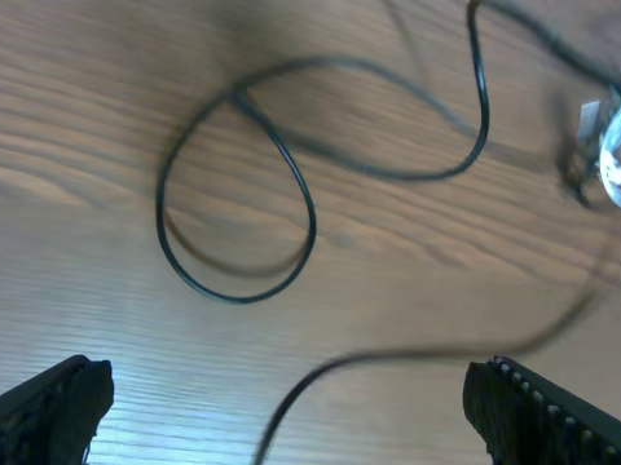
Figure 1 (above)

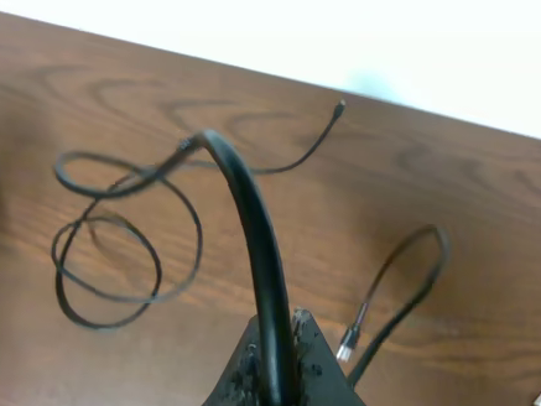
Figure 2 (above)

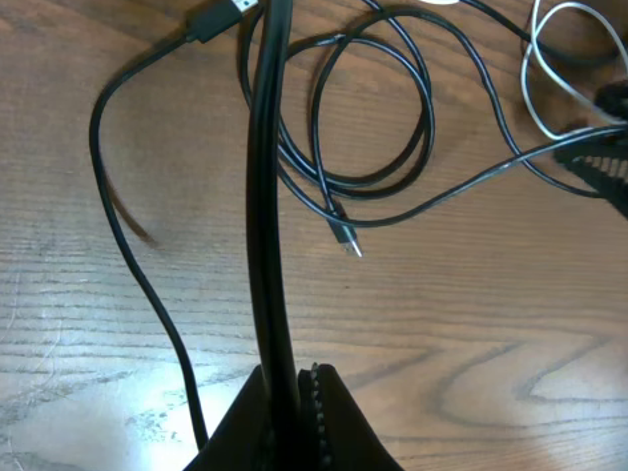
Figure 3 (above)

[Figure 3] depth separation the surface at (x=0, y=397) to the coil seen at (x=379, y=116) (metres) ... 0.061
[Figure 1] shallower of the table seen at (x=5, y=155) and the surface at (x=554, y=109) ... table seen at (x=5, y=155)
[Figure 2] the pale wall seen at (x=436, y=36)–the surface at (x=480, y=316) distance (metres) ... 0.337
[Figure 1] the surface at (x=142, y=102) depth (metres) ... 0.271
